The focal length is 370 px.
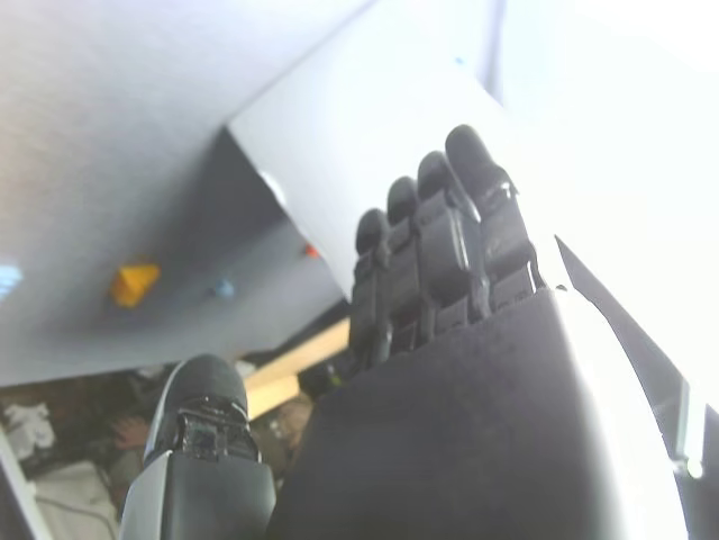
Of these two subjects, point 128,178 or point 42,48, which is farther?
point 128,178

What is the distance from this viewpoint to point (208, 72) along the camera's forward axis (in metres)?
0.221

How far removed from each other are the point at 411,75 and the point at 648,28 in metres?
0.195

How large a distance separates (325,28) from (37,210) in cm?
21.7

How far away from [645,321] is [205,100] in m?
0.623

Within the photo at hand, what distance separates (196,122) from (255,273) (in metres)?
0.276

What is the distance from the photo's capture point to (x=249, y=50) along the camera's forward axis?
0.225 metres

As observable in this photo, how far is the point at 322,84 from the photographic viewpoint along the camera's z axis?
0.247 meters

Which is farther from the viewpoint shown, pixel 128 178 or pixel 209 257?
pixel 209 257

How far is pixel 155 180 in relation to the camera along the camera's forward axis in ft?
0.876

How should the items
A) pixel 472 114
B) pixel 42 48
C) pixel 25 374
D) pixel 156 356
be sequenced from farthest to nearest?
pixel 156 356 → pixel 25 374 → pixel 472 114 → pixel 42 48

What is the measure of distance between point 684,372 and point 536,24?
0.497m

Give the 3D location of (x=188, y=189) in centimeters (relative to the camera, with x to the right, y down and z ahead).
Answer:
(-15.6, -7.8, 29.3)

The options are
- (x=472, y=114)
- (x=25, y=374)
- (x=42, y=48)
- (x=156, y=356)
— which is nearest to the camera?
(x=42, y=48)

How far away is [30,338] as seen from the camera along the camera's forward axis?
0.324m

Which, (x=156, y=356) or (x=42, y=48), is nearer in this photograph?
(x=42, y=48)

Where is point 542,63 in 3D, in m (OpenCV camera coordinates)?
(0.155, -0.220, 0.362)

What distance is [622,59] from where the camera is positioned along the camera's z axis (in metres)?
0.302

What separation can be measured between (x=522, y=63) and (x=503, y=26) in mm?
41

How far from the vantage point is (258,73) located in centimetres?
24.3

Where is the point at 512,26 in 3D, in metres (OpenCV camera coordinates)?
(0.124, -0.252, 0.354)

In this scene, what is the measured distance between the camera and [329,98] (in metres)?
0.244

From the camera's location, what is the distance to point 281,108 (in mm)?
250
